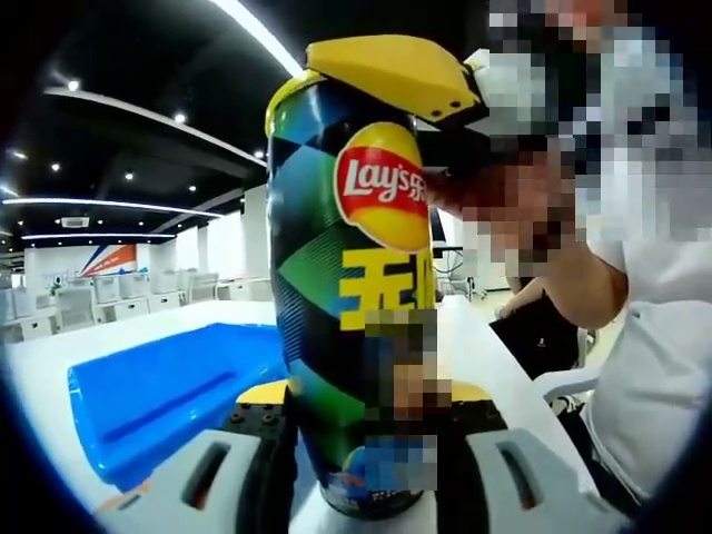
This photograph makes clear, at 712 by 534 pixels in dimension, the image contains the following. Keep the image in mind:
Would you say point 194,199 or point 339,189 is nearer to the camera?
point 339,189

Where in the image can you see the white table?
(134,334)

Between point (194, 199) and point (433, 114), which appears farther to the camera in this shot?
point (194, 199)

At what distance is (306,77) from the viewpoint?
6.4 cm

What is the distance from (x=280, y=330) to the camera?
0.08m

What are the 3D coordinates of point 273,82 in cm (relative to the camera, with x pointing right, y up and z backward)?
(-96.8, 201.0, -175.8)

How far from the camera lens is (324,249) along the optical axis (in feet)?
0.22

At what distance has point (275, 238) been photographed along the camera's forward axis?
7.4 cm

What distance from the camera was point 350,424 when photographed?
69mm

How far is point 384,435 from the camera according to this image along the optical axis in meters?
0.07

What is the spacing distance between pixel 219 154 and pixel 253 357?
3.84m

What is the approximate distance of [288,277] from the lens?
0.07 m

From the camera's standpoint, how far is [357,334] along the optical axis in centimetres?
6.8

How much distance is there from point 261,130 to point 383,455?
3510 millimetres

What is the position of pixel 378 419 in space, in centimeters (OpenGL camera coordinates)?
(0.5, -5.0, -6.9)

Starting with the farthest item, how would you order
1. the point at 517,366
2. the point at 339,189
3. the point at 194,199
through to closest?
the point at 194,199, the point at 517,366, the point at 339,189

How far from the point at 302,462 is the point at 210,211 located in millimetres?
6108

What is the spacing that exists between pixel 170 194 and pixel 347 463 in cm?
546.5
